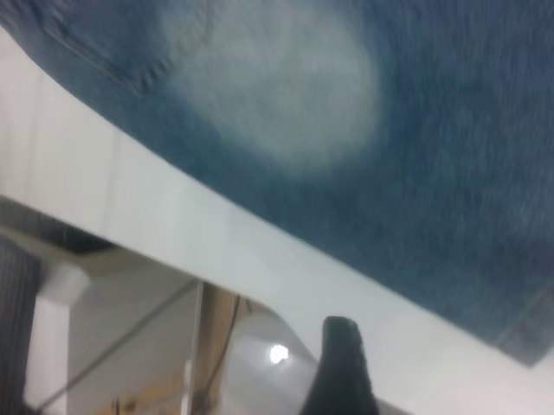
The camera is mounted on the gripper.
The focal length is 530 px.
### Which is closer to where the photo was taken from, the point at (86, 374) or the point at (489, 128)?
point at (489, 128)

### Which is closer to where the photo was taken from, the point at (123, 282) or the point at (97, 118)?
point at (97, 118)

### Which is closer to where the photo was taken from, the point at (351, 271) or the point at (27, 328)?
point at (351, 271)

### What depth does the camera see the point at (272, 312) at (cm)? Roughly is fine. Number only.
34

### The point at (351, 271) to the point at (272, 312), how far (cm)? Roughly is fine. Number only.
7

